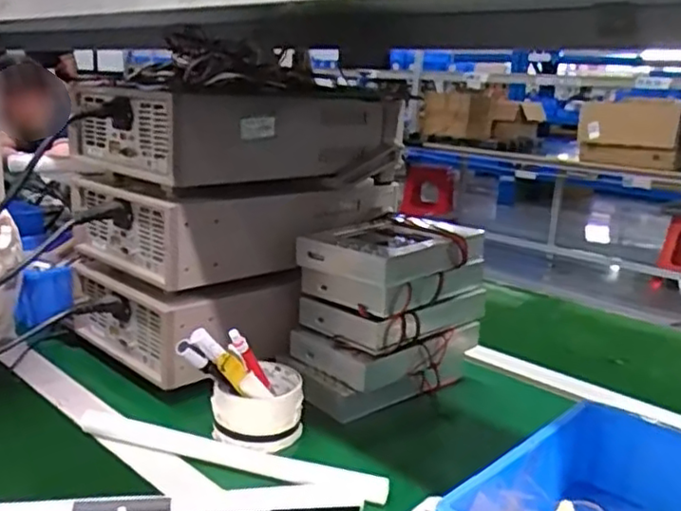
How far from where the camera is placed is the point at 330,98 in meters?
0.768

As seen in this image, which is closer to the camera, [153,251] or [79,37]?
[153,251]

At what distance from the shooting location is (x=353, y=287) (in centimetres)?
70.5

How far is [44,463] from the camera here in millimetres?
600

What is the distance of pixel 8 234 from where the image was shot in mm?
708

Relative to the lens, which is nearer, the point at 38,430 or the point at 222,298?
the point at 38,430

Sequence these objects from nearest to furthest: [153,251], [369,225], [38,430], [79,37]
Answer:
[38,430] < [153,251] < [369,225] < [79,37]

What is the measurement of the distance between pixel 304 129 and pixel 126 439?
1.267 feet

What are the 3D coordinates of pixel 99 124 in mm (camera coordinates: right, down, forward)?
(-271, -147, 758)

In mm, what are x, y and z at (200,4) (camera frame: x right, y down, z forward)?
(-108, -194, 522)

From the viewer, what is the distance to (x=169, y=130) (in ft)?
2.222

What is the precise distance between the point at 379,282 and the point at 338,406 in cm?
14.4

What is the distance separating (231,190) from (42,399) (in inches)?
11.93

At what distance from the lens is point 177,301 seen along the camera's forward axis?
0.722 m

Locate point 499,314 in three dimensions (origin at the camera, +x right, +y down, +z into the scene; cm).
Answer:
(26.4, 9.9, 112.1)

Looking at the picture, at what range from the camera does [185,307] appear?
2.326ft

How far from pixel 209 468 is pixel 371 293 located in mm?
229

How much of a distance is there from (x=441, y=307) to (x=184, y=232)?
0.298 m

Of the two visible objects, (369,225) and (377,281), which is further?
(369,225)

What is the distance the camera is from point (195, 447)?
61.5 centimetres

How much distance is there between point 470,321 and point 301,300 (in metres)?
0.210

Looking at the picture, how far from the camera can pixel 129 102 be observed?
2.302ft

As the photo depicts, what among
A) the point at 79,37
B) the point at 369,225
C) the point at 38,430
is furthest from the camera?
the point at 79,37
